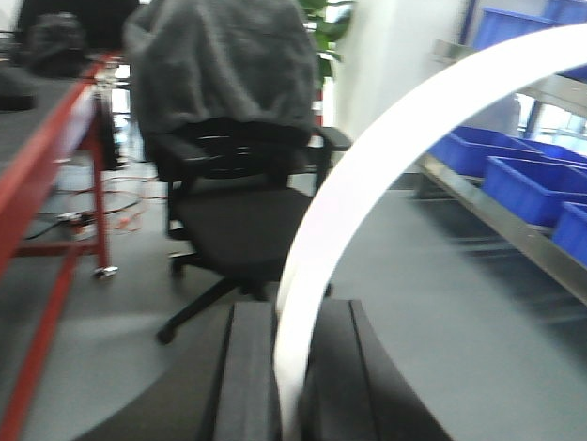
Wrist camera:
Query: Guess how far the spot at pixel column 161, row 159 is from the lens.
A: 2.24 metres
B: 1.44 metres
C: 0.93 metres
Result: B: 1.44 metres
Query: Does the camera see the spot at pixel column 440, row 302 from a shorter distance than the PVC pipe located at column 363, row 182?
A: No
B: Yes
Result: A: No
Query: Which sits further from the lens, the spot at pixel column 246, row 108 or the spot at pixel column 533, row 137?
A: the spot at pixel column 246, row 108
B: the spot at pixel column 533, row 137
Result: B: the spot at pixel column 533, row 137
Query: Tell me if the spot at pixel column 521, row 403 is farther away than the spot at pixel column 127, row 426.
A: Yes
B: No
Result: A: Yes
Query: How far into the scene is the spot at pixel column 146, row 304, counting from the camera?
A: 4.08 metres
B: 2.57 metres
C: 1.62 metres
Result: C: 1.62 metres
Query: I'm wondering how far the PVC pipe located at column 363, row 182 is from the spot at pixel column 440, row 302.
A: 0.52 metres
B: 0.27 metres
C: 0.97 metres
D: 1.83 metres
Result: D: 1.83 metres
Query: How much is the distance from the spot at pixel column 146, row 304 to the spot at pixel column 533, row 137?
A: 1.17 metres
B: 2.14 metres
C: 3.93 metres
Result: B: 2.14 metres
